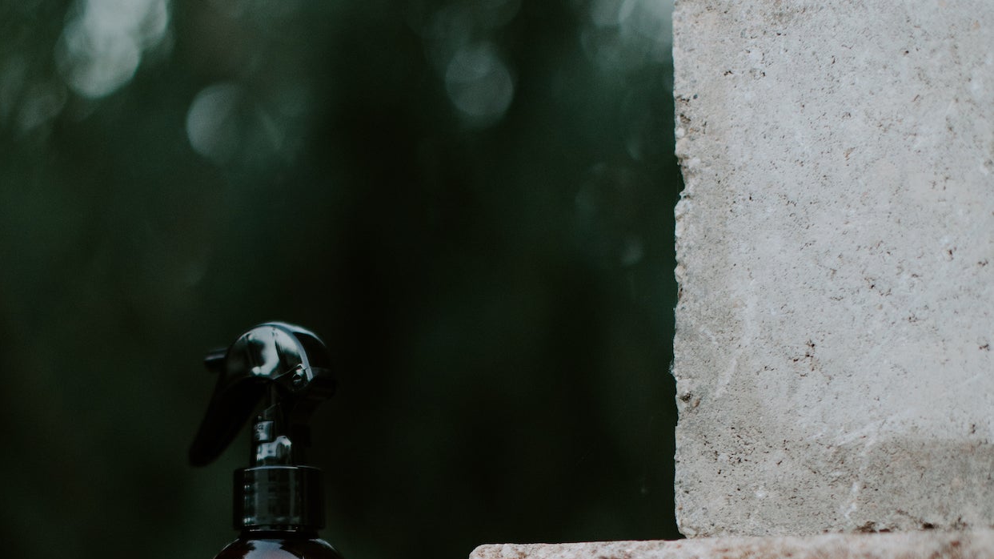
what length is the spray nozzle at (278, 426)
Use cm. 6.3 cm
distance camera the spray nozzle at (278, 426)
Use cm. 64.6 cm
